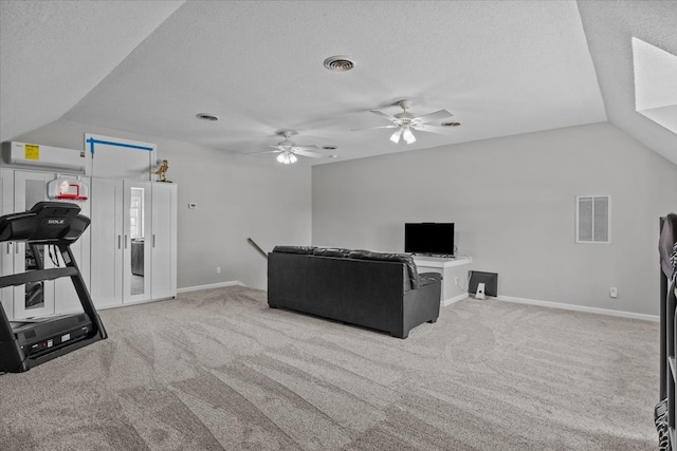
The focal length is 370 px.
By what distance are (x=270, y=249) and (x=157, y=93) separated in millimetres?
4453

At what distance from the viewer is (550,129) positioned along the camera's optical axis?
17.6ft

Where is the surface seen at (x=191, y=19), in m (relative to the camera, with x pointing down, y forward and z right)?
(-1.41, 2.51, -1.00)

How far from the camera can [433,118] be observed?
3.81 meters

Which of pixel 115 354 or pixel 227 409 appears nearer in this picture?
pixel 227 409

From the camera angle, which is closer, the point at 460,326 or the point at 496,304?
the point at 460,326

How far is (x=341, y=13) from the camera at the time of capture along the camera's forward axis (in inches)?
95.5

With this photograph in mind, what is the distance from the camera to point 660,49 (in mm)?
2254

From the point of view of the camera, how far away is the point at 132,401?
2.43 m

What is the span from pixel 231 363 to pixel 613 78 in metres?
4.12

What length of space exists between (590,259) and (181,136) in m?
6.39

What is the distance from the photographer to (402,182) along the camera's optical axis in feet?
23.4

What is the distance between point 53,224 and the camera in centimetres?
333

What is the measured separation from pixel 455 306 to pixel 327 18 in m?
4.24

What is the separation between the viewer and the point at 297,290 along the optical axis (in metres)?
4.75

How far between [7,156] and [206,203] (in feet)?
9.06

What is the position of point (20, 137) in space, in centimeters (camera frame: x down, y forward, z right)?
(-114, 475, -412)

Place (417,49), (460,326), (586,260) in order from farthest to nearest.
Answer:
(586,260) > (460,326) > (417,49)

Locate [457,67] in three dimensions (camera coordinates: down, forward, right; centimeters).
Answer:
(-141, 327, 106)

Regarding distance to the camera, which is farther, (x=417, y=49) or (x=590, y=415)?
(x=417, y=49)

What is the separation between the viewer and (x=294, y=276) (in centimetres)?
479

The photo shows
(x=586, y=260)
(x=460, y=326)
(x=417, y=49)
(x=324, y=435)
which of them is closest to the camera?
(x=324, y=435)

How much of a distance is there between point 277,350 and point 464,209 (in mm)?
4213
